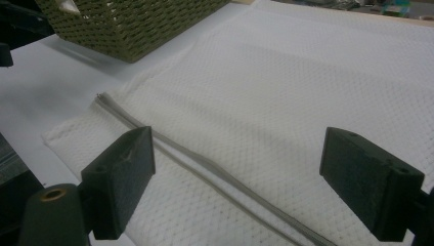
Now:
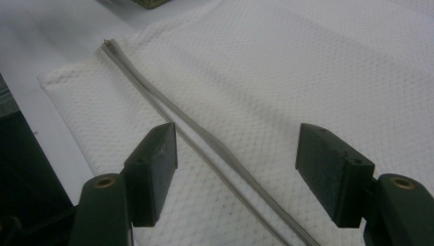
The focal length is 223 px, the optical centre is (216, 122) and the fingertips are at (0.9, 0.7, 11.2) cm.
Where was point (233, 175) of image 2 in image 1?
[226, 186]
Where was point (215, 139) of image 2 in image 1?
[206, 159]
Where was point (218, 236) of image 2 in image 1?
[220, 237]
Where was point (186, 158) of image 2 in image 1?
[182, 178]
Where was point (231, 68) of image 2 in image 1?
[211, 98]
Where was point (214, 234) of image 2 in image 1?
[217, 237]
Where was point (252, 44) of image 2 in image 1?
[225, 76]
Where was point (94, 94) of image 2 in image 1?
[94, 141]
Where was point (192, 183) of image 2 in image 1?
[191, 198]
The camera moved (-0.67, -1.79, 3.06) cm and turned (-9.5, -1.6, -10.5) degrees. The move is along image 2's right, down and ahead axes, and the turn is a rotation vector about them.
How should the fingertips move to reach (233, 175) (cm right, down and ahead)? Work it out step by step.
Match in image 1: (226, 186)
Lens distortion: small
Corrected for the turn = (226, 186) rotated by (9.5, 1.6, 10.5) degrees = (224, 149)
Parallax in y = 149 - 175 = -26 px
Pixels from centre = 149 - 122 = 27 px
Depth = (focal length * move down - pixels from centre * move ahead) / parallax = (223 * (-1.79) - 27 * 3.06) / (-26) = (-399.17 - 82.62) / (-26) = -481.79 / (-26) = 18.5 cm
Right of the camera = (x - centre x) * depth / focal length = (233 - 216) * 18.5 / 223 = 1.4 cm
Down from the camera = (y - centre y) * depth / focal length = (175 - 122) * 18.5 / 223 = 4.4 cm
From the fingertips = (right, down, depth) - fingertips = (1.4, 4.4, 18.5) - (0.9, 0.7, 11.2) = (0.5, 3.7, 7.3) cm
Would the fingertips close on that exact spot? no
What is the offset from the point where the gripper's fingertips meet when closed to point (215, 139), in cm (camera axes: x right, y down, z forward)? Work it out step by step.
Match in image 1: (206, 159)
Lens distortion: small
Corrected for the turn = (206, 159) rotated by (9.5, 1.6, 10.5) degrees = (209, 120)
Parallax in y = 120 - 139 = -19 px
Pixels from centre = 120 - 122 = -2 px
Depth = (focal length * move down - pixels from centre * move ahead) / parallax = (223 * (-1.79) - (-2) * 3.06) / (-19) = (-399.17 - (-6.12)) / (-19) = -393.05 / (-19) = 20.7 cm
Right of the camera = (x - centre x) * depth / focal length = (215 - 216) * 20.7 / 223 = -0.1 cm
Down from the camera = (y - centre y) * depth / focal length = (139 - 122) * 20.7 / 223 = 1.6 cm
From the fingertips = (right, down, depth) - fingertips = (-0.1, 1.6, 20.7) - (0.9, 0.7, 11.2) = (-1.0, 0.9, 9.5) cm
Would the fingertips close on that exact spot? no
